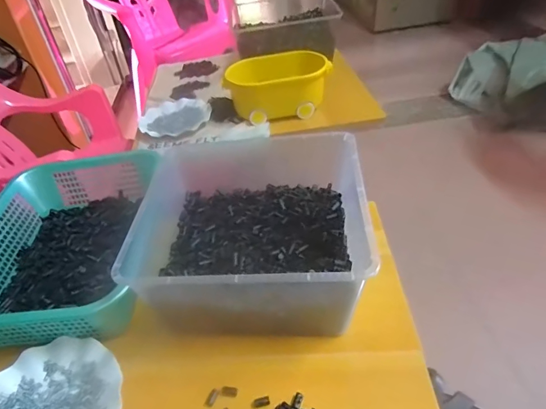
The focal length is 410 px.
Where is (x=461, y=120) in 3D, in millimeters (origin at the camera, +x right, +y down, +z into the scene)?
(779, -346, 1816)

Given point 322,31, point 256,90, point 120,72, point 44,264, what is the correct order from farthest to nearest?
point 120,72 > point 322,31 > point 256,90 > point 44,264

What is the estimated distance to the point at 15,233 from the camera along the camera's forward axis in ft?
2.242

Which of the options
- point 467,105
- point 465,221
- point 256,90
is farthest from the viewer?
point 467,105

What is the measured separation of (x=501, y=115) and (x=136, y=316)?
1.715 m

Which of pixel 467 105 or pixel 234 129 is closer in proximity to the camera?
pixel 234 129

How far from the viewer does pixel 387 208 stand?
140.9 cm

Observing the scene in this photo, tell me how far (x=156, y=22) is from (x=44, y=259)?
5.857 feet

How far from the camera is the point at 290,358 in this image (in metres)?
0.507

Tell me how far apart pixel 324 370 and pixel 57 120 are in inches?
67.40

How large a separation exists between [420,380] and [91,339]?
1.370ft

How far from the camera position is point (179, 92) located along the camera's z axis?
118.0 centimetres

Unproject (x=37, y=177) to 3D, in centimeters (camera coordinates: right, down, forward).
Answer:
(-45.6, -5.3, 75.4)

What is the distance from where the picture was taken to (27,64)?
1.431 metres

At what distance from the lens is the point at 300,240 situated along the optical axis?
0.613 meters

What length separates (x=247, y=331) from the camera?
1.775 feet

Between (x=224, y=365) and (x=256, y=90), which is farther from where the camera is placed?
(x=256, y=90)

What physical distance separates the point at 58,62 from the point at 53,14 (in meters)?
0.877

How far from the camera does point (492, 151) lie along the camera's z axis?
63.77 inches

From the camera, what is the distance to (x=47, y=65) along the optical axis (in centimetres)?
165.6

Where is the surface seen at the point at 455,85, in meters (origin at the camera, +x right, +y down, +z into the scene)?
(0.818, -0.535, 1.976)

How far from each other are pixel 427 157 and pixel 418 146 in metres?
0.073

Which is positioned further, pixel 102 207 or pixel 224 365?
pixel 102 207
